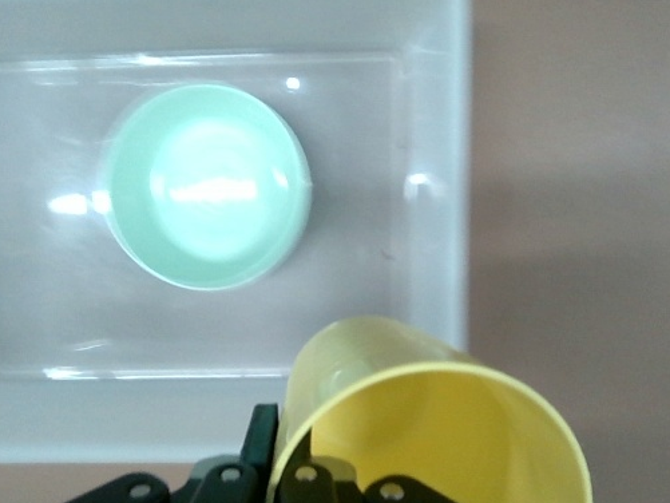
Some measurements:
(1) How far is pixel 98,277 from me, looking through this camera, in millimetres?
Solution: The range from the camera to pixel 98,277 is 350 mm.
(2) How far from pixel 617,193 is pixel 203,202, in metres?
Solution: The segment joining pixel 203,202 and pixel 617,193 has a length of 0.277 m.
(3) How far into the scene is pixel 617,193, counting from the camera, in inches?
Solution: Measured from the camera, pixel 617,193 is 13.9 in away.
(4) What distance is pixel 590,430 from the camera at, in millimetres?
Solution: The distance from the camera to pixel 590,430 is 370 mm.
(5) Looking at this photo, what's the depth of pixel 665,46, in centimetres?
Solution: Relative to the camera, pixel 665,46 sits at a depth of 34.5 cm.
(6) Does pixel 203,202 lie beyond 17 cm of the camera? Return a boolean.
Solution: True
